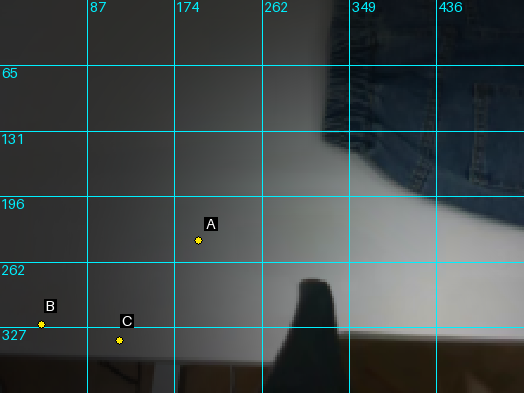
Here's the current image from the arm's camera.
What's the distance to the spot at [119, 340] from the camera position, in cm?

~36.5 cm

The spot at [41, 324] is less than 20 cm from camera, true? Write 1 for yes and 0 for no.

0

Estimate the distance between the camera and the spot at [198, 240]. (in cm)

~40.8 cm

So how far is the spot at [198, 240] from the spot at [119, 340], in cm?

~9.6 cm

